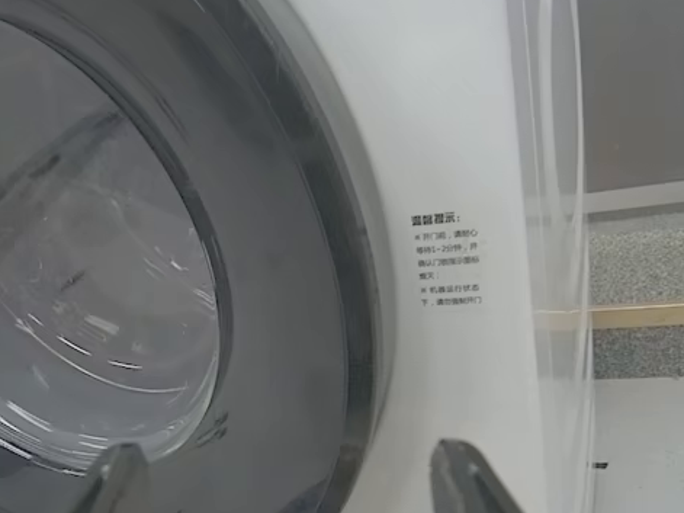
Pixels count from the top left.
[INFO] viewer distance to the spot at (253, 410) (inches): 15.2
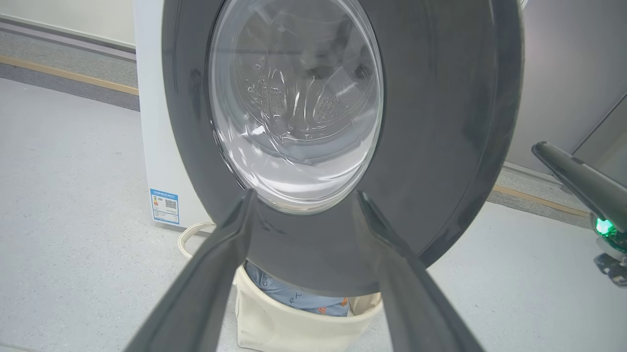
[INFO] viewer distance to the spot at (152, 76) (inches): 16.2
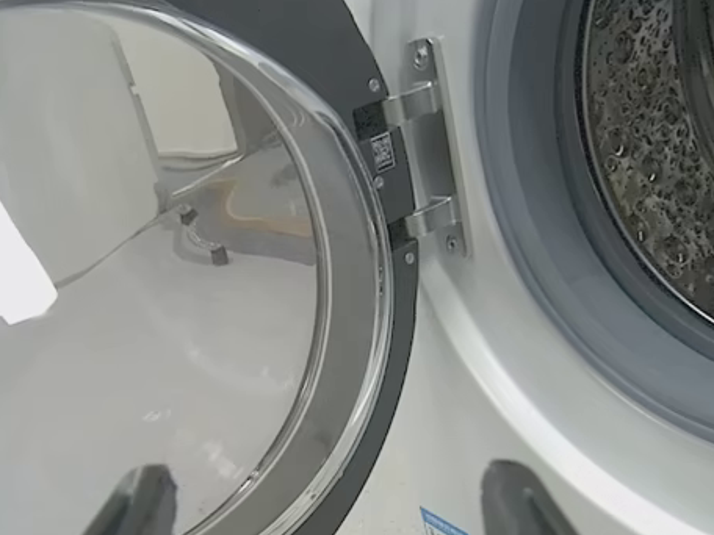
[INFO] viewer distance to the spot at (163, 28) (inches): 14.7
